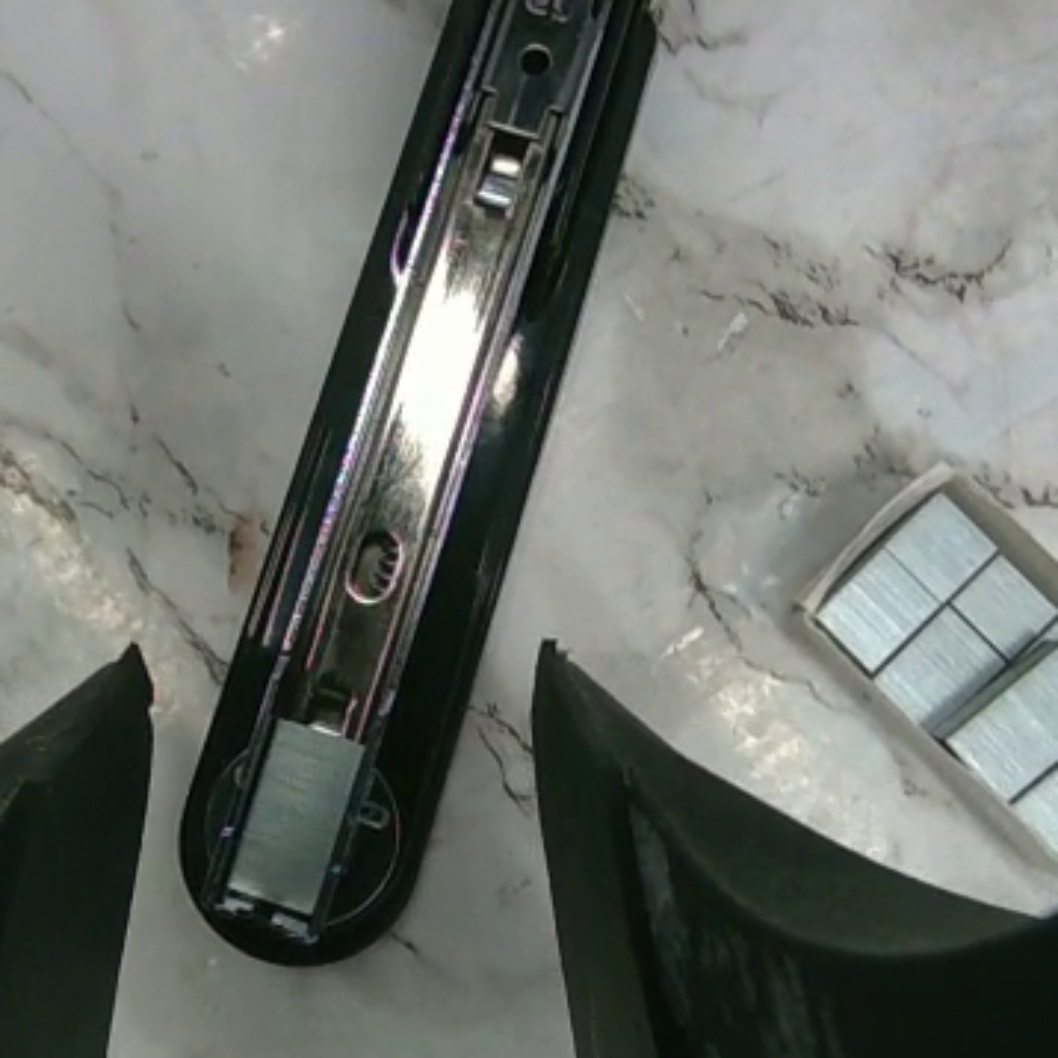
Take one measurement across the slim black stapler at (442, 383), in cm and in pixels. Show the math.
Real span: about 3.3 cm
Opposite edges: (335, 352), (550, 415)
Apparent span = sqrt((550 - 335)^2 + (415 - 352)^2) = 224 px
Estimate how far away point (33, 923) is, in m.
0.101
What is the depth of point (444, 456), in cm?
15.4
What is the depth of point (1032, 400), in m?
0.175
